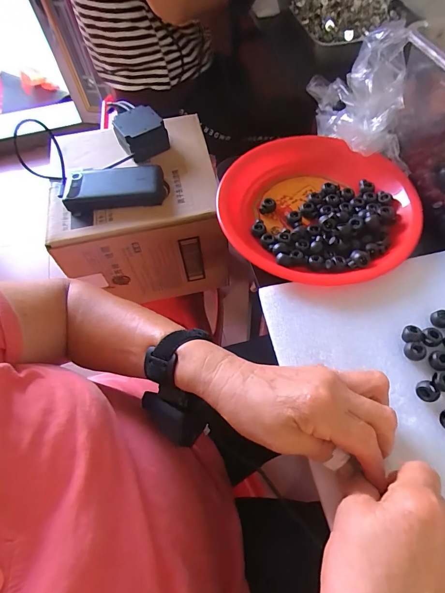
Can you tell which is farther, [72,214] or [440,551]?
[72,214]

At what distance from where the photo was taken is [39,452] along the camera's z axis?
219 millimetres

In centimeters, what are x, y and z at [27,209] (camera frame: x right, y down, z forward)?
(-94.9, -42.6, 161.3)

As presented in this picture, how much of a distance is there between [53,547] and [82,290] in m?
0.23

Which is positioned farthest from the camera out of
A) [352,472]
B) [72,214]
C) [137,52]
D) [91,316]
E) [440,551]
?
[137,52]

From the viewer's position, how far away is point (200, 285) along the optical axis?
68.8 centimetres

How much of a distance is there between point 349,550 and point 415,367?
17.7 centimetres

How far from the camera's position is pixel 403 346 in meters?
0.31

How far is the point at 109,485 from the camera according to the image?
240 mm

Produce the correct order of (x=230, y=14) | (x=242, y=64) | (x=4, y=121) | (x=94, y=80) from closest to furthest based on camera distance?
1. (x=230, y=14)
2. (x=242, y=64)
3. (x=94, y=80)
4. (x=4, y=121)

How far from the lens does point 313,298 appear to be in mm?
339

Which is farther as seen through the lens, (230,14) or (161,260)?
(230,14)

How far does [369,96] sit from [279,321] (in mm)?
295

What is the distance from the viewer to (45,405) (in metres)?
0.24

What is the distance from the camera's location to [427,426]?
0.28 meters

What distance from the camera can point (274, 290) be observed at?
1.144 ft

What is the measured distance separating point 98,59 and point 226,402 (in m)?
0.78

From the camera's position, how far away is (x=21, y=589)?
17.6 cm

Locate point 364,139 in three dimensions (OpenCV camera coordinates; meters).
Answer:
(0.170, -0.188, 0.395)

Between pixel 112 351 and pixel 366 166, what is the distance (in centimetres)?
38.4

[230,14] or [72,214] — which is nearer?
[72,214]

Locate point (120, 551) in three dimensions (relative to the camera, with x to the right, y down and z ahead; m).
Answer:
(-0.067, 0.167, 0.217)

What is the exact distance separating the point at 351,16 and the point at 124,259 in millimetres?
549
